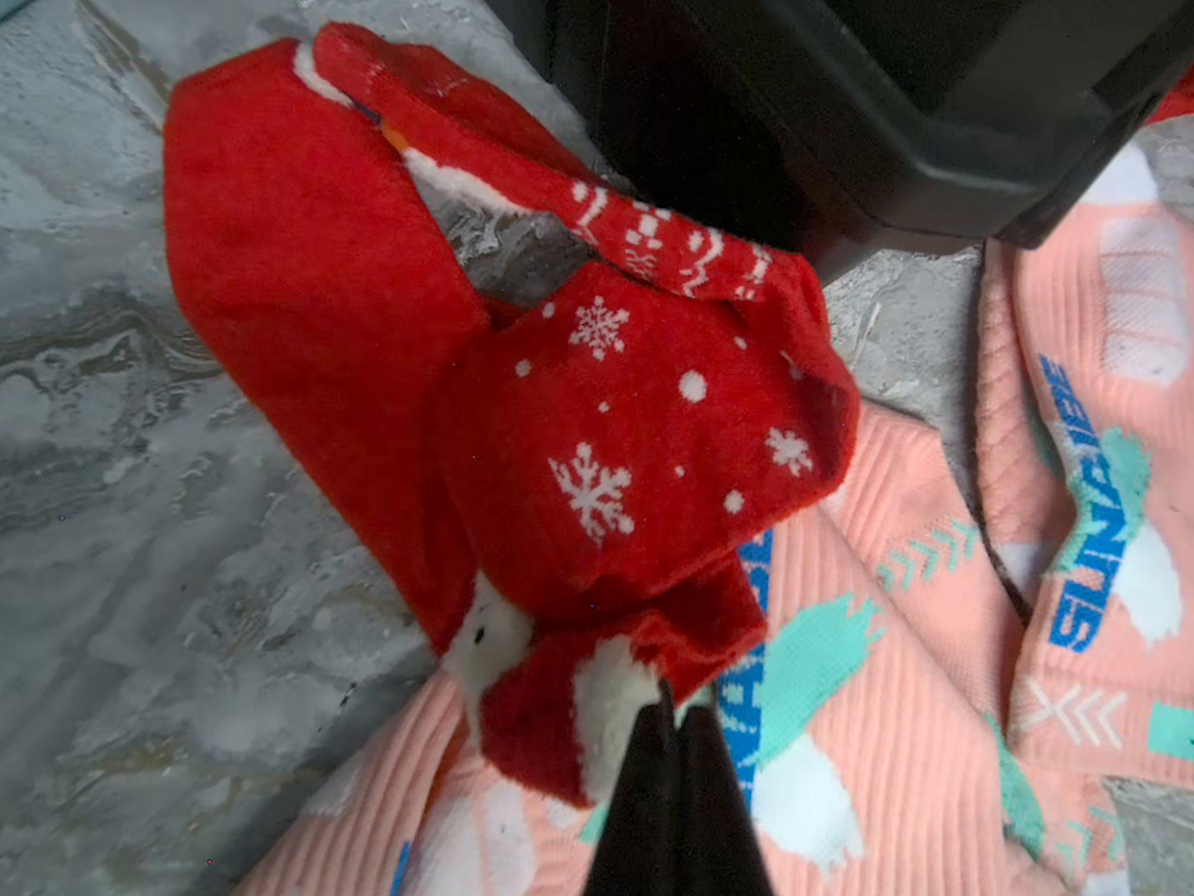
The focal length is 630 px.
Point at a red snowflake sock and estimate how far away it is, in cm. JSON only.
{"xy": [567, 453], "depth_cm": 14.8}
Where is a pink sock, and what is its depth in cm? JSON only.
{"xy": [1121, 669], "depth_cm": 19.6}
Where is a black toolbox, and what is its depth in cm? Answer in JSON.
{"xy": [862, 47], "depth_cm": 10.4}
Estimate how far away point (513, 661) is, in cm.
13.6
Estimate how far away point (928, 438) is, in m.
0.21
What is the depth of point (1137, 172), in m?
0.22
